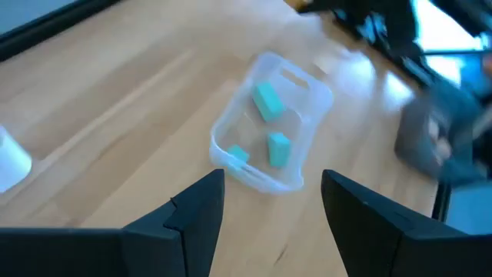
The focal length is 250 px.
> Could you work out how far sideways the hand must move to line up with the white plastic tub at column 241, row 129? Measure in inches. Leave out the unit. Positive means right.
-0.9
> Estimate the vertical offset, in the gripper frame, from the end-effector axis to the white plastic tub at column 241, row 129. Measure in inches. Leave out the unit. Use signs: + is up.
-2.8
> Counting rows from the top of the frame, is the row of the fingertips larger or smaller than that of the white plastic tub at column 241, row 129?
larger
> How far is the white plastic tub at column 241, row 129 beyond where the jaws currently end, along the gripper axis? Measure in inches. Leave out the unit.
12.3
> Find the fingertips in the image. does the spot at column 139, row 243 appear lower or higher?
lower
